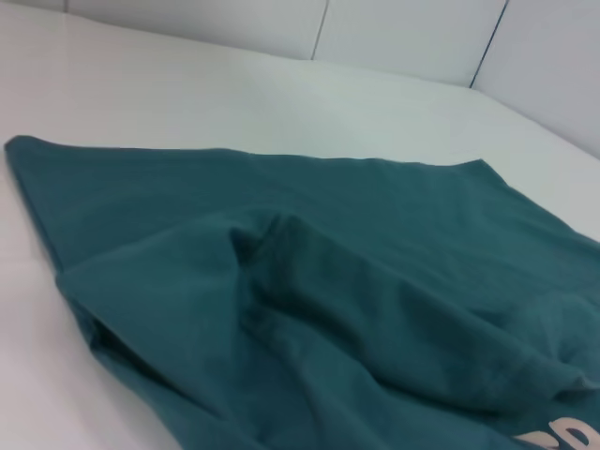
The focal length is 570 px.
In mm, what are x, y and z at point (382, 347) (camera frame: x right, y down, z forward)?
(50, 68, 327)

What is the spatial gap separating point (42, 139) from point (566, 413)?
422 millimetres

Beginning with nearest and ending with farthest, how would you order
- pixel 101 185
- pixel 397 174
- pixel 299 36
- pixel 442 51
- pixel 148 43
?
pixel 101 185
pixel 397 174
pixel 148 43
pixel 299 36
pixel 442 51

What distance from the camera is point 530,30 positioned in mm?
1073

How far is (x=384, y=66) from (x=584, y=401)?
0.811m

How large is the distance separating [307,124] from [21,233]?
0.405 metres

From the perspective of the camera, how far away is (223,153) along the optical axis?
53.7cm

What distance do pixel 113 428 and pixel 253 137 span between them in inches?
15.50

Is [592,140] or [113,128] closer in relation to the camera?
[113,128]

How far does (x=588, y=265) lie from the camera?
1.805 feet

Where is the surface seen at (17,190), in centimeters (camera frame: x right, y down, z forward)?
(-18.5, -2.5, 38.6)

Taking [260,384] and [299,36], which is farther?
[299,36]

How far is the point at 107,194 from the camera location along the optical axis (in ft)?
1.349

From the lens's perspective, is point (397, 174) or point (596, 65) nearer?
point (397, 174)

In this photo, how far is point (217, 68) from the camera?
0.780m

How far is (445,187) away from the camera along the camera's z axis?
2.066 ft

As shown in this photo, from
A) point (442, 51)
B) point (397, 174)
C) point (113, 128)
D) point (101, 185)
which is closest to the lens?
point (101, 185)

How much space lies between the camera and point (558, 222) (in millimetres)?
615

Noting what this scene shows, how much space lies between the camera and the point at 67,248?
1.129ft

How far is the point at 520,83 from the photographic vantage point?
1.095 meters

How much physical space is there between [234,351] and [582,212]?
0.555 meters

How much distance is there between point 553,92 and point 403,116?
37.5cm

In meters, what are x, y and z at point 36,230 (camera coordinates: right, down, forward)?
(-0.158, 0.001, 0.354)
